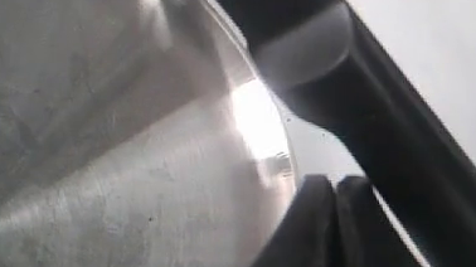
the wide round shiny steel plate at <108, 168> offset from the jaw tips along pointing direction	10.8 cm
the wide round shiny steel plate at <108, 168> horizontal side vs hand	left
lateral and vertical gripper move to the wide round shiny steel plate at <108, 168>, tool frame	8.5 cm to the left, 5.3 cm down
